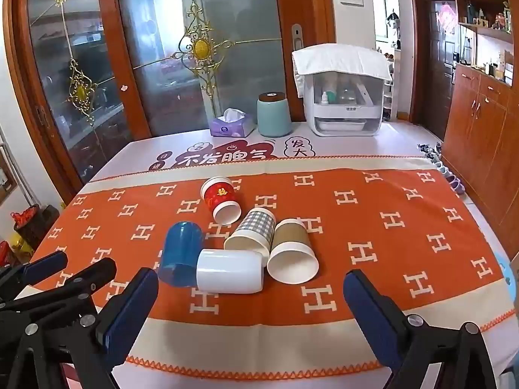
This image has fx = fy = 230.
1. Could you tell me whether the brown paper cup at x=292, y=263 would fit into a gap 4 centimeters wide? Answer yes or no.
no
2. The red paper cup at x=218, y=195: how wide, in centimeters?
5.8 centimeters, roughly.
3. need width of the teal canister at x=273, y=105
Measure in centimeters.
About 11.1 centimeters.
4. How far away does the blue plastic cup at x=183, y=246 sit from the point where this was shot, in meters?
I'd estimate 0.358 meters.
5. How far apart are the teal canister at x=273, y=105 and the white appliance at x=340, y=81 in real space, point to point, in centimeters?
Roughly 23.5 centimeters in a straight line.
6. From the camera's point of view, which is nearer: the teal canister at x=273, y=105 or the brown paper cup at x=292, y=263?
The brown paper cup, by the look of it.
